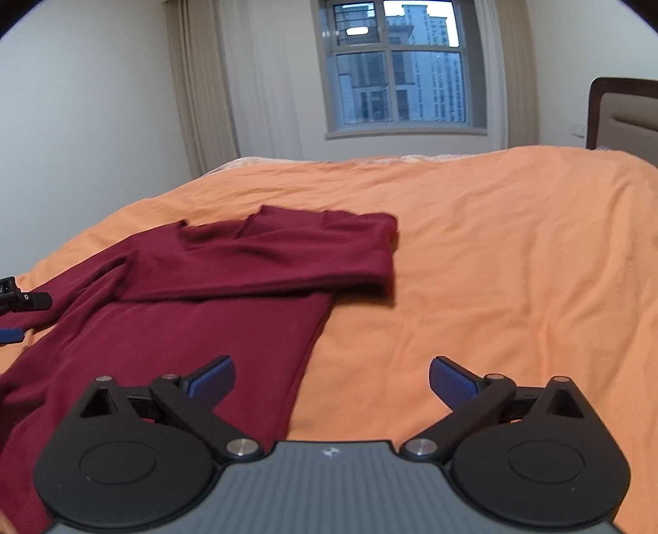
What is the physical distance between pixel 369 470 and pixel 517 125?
2941mm

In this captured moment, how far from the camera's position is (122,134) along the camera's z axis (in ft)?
5.796

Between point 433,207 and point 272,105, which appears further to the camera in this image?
point 272,105

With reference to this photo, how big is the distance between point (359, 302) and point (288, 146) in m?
2.731

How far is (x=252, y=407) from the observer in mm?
176

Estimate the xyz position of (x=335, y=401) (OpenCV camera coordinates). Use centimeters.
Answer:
(0.2, 7.2, 18.1)

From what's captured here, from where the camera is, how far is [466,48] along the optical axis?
7.686 feet

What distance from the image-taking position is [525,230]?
0.309 meters

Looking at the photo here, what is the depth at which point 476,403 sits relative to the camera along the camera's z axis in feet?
0.242

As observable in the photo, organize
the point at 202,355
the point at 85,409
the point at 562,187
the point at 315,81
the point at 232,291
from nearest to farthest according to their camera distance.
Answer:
the point at 85,409
the point at 202,355
the point at 232,291
the point at 562,187
the point at 315,81

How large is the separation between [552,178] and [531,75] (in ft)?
8.312

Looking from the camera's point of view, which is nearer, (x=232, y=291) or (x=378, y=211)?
(x=232, y=291)

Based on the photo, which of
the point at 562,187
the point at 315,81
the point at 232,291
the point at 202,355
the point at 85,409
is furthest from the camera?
the point at 315,81

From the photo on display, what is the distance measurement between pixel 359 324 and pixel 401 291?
53mm

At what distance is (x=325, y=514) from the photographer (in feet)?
0.130

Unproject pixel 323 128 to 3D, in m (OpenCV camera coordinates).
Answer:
(-0.087, -1.453, 2.519)

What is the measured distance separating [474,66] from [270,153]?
7.906ft

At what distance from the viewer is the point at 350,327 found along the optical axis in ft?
0.763

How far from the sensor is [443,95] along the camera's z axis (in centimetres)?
277.7

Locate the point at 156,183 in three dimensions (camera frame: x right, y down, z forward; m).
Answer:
(-1.568, -0.920, 2.263)

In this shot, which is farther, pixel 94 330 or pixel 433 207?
pixel 433 207

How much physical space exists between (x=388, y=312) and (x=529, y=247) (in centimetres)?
18.3

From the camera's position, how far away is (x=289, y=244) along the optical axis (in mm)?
330
